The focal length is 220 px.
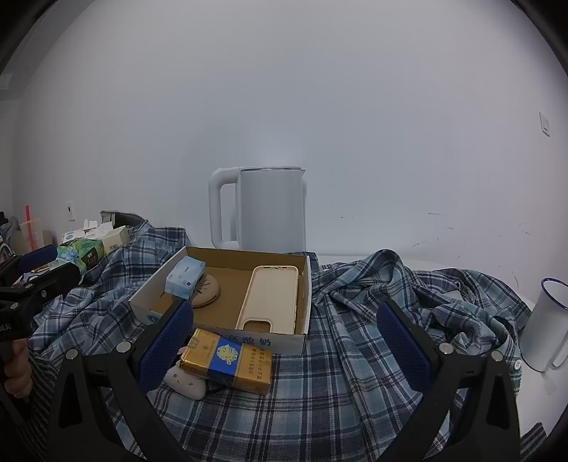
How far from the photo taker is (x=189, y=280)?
29.1cm

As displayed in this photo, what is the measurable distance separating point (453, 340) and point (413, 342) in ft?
0.61

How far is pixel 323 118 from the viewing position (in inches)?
17.39

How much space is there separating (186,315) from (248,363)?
119mm

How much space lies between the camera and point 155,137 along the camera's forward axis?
49.6cm

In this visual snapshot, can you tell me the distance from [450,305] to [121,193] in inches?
33.56

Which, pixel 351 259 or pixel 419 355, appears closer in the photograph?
pixel 419 355

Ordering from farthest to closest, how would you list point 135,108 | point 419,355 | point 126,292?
point 135,108
point 126,292
point 419,355

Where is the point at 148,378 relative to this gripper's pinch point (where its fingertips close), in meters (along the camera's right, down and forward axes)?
(-0.050, 0.014, -0.074)

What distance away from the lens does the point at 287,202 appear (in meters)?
0.40

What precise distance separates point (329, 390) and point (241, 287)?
221mm

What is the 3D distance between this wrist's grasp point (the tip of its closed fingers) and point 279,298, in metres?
0.18

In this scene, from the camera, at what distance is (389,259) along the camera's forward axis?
0.30 meters

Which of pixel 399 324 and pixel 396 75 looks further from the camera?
pixel 396 75

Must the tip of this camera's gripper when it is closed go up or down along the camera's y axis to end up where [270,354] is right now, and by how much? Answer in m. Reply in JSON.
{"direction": "down", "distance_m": 0.085}

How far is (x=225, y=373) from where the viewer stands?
6.36 inches

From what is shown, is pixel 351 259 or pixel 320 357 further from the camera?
pixel 351 259

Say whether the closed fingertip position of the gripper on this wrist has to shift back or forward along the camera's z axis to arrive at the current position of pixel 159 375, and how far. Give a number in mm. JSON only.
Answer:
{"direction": "back", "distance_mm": 67}

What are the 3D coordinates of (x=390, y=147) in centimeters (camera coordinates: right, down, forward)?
(25.3, -21.1, 43.8)

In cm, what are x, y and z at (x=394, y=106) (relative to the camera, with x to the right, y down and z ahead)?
(26.6, -31.2, 40.2)

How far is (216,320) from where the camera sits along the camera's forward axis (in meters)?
0.28

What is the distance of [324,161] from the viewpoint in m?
0.47

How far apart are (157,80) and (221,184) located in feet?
1.45

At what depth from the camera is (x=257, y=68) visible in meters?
0.41

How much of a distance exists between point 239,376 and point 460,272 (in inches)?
16.07

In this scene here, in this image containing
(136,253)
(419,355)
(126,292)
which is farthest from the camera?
(136,253)

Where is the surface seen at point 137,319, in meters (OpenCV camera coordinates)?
(-0.217, 0.122, 0.255)
